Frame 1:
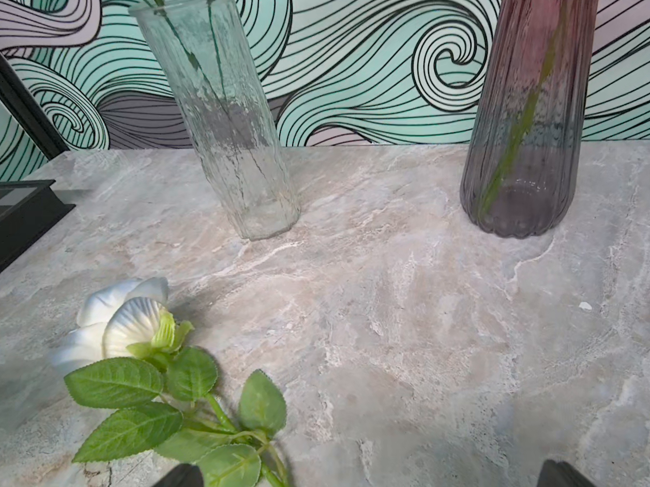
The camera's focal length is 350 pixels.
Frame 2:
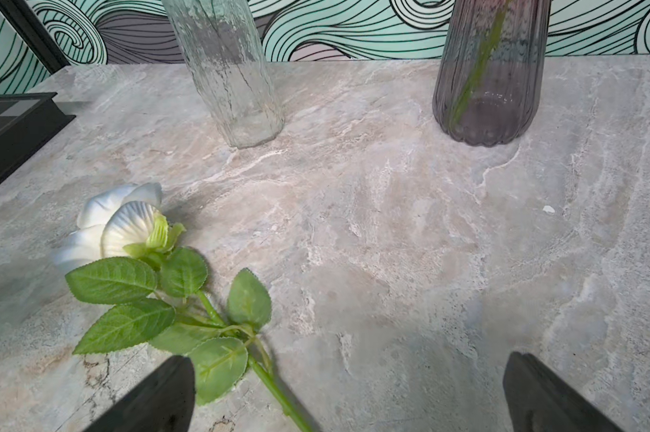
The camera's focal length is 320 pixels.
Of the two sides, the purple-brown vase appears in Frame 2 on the right.
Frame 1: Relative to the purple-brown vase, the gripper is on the left.
